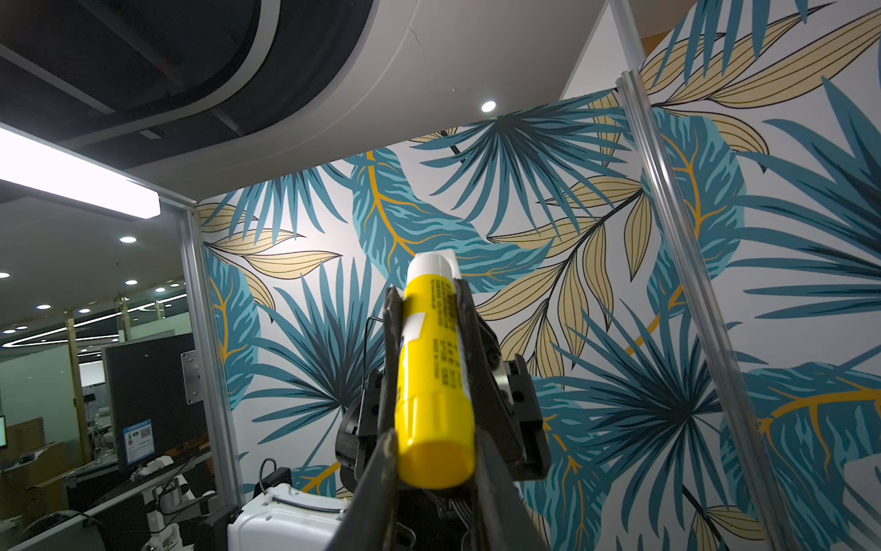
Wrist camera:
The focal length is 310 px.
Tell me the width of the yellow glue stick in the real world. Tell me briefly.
Somewhere near 2.1 cm.
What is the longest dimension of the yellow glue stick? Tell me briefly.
Around 8.9 cm long.
